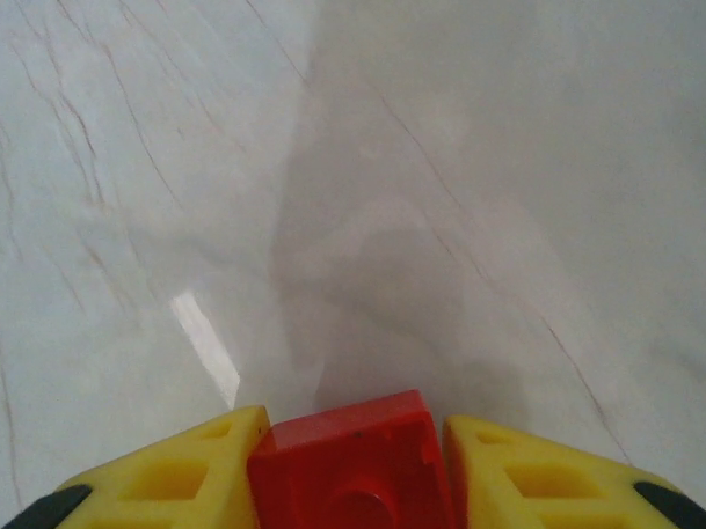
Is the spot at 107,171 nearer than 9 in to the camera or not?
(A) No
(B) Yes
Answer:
(B) Yes
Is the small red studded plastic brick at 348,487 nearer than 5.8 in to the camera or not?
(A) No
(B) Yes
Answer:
(B) Yes
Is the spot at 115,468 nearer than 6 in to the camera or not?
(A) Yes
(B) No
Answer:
(A) Yes
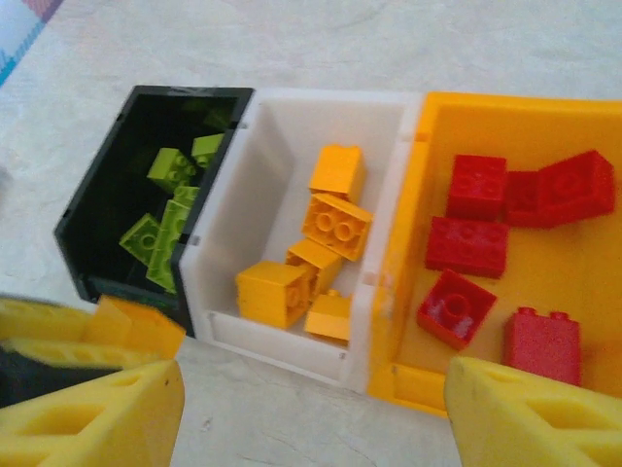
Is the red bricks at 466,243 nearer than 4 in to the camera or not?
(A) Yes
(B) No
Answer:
(B) No
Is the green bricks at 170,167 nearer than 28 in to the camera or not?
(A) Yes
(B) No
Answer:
(A) Yes
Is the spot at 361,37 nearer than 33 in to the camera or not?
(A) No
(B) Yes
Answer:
(B) Yes
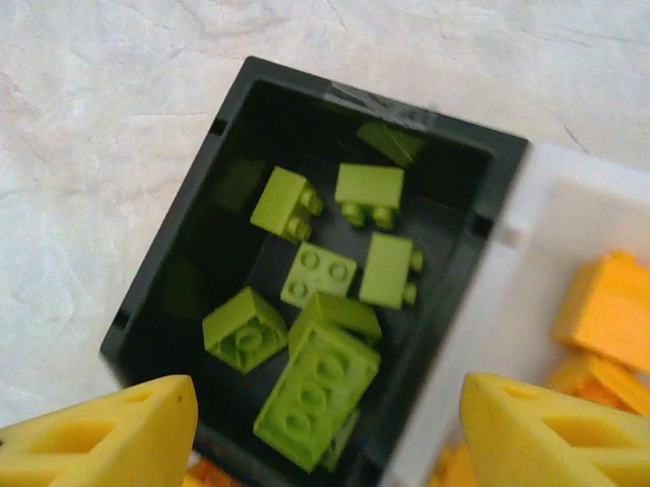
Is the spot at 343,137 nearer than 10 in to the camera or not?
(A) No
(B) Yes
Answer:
(B) Yes
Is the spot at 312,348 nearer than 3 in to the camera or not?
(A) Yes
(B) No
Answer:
(B) No
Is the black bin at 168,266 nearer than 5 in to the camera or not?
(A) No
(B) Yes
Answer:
(A) No
